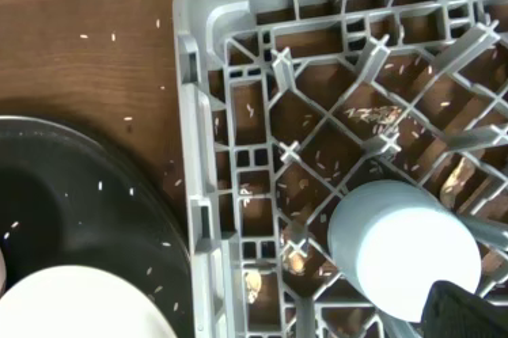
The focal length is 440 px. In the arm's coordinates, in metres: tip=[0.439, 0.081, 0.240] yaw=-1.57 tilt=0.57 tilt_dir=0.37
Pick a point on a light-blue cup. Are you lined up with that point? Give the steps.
Light-blue cup: at (404, 247)
Spot straight below the gripper: (275, 220)
Offset right in the image ≈ 0.068 m
Offset up in the image ≈ -0.005 m
Image right, in the arm's axes = (cos(yaw), sin(yaw)) = (cos(-1.57), sin(-1.57)) = (0.001, -1.000)
Image up, in the arm's axes = (-sin(yaw), cos(yaw)) = (1.000, 0.001)
Move = offset right · image right + offset up · image up = 0.068 · (0.001, -1.000) + (-0.005) · (1.000, 0.001) = (-0.005, -0.068) m
Target = tip + move = (0.439, 0.081) + (-0.005, -0.068) = (0.434, 0.013) m
Distance to move = √((-0.005)² + (-0.068)²) = 0.068 m
Lined up (within 0.02 m)? 0.068 ≥ 0.02, so no
